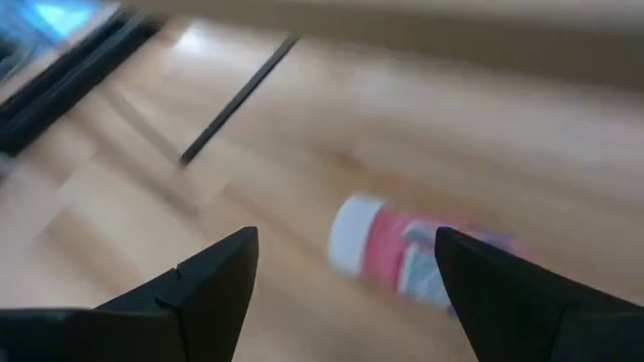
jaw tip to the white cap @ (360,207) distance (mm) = 53
